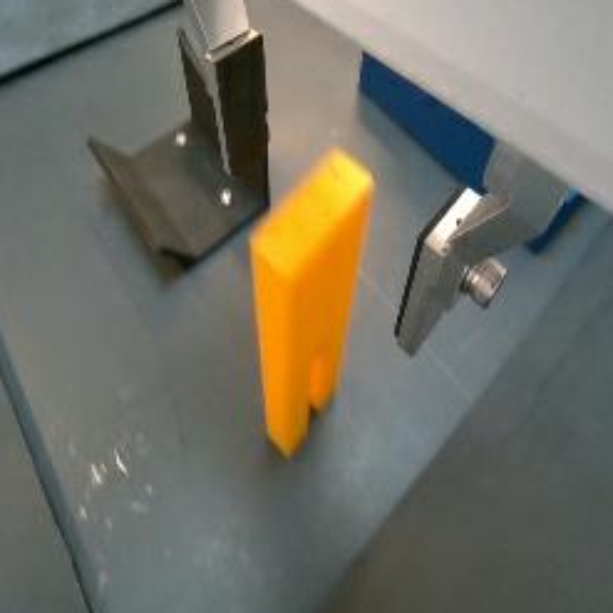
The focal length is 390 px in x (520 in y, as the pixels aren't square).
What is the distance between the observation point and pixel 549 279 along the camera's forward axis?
33.1 centimetres

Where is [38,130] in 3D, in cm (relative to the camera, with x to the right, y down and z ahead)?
(-27.1, -13.4, 38.5)

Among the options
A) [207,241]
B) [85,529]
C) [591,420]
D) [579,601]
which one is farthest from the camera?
[207,241]

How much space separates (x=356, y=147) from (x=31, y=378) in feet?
1.043

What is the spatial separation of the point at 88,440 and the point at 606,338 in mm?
346

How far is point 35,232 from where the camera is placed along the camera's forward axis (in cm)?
33.1

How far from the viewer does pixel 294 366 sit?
183 millimetres

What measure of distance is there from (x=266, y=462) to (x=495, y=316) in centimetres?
20.1

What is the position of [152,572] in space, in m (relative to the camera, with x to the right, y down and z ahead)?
(-0.092, 0.119, 0.228)

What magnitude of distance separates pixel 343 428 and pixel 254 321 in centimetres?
9.2

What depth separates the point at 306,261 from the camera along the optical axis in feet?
0.457

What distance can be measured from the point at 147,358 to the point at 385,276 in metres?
0.195

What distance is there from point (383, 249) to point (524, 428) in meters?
0.154

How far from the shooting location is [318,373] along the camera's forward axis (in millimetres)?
225

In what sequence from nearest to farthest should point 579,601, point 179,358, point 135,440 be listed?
point 579,601 → point 135,440 → point 179,358

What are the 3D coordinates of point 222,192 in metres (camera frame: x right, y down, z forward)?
(-0.076, -0.077, 0.349)

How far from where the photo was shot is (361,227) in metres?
0.167

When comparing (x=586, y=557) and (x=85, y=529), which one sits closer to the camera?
(x=586, y=557)

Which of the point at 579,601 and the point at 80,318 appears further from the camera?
the point at 80,318

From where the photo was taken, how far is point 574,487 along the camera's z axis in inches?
7.44

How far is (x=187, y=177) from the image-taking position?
0.356 metres

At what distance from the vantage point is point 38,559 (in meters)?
0.211
